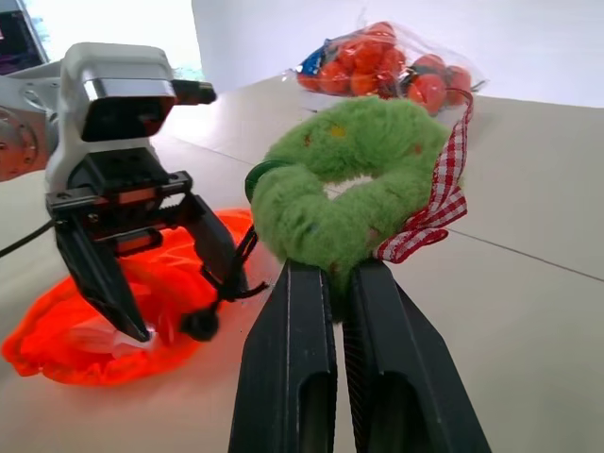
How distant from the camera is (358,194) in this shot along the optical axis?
92 millimetres

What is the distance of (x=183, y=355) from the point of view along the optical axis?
0.221m

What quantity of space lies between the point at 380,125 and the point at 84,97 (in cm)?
13.1

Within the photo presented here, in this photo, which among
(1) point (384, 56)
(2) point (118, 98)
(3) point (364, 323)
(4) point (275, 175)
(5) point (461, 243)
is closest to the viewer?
(3) point (364, 323)

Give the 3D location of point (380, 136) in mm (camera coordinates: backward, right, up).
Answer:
(-108, 24, 26)

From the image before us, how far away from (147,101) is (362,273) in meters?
0.145

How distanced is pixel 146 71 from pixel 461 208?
154 mm

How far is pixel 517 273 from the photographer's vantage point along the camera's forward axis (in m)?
0.270

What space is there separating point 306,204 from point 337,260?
1.6cm

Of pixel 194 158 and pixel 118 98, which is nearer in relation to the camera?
pixel 118 98

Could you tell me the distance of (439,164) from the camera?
9.7cm

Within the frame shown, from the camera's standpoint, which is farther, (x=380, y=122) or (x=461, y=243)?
(x=461, y=243)

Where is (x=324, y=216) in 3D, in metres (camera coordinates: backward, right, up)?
(-0.085, 0.006, 0.002)

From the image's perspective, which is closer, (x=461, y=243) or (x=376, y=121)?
(x=376, y=121)

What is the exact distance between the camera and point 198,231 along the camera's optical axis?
21.8 cm

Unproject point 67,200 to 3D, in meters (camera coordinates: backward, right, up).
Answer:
(-0.182, -0.112, 0.012)

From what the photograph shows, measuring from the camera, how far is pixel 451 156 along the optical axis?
0.318 feet

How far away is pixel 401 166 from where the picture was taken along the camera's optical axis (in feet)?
0.337

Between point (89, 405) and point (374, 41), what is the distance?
50.9 cm

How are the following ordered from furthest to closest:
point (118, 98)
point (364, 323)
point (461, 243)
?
point (461, 243) > point (118, 98) > point (364, 323)

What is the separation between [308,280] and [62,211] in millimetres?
155

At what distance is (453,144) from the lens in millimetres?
98

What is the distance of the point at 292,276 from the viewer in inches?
3.10
